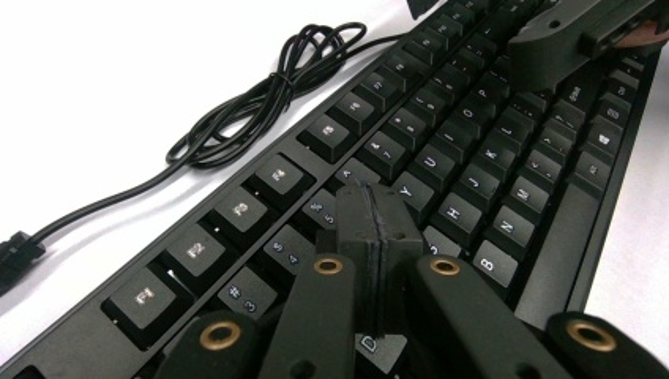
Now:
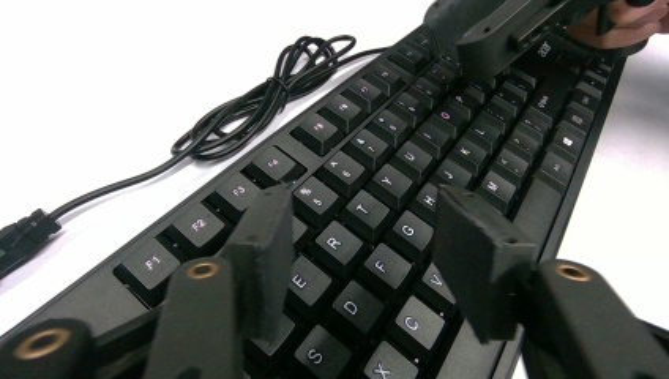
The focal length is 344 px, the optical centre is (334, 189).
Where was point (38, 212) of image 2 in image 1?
[18, 236]
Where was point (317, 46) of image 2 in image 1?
[324, 35]
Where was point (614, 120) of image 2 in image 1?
[651, 111]
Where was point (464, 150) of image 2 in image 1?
[490, 153]
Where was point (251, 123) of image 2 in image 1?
[254, 125]
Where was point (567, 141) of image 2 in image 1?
[603, 139]
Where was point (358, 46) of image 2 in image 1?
[369, 35]
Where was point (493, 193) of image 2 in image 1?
[523, 202]
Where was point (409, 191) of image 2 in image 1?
[430, 203]
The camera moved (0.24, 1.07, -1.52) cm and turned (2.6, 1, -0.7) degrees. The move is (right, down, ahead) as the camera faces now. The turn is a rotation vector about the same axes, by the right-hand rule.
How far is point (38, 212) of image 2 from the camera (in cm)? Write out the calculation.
In image 1: (18, 236)
Lens distortion: small
Without the rotation = (18, 236) rotated by (-2.6, -1, 0.7) degrees = (4, 249)
Disparity in y = 249 − 212 = 37 px
Pixels from centre = 249 − 189 = 60 px
Depth = (focal length × move down − pixels from centre × move ahead) ÷ disparity = (344 × 1.07 − 60 × (-1.52)) ÷ 37 = (368.08 − (-91.2)) ÷ 37 = 459.28 ÷ 37 = 12.4 cm
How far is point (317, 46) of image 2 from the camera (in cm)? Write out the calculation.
In image 1: (324, 35)
Lens distortion: small
Without the rotation = (324, 35) rotated by (-2.6, -1, 0.7) degrees = (320, 53)
Disparity in y = 53 − 46 = 7 px, too small to triangulate
Depth by eye ≈ 22.0 cm
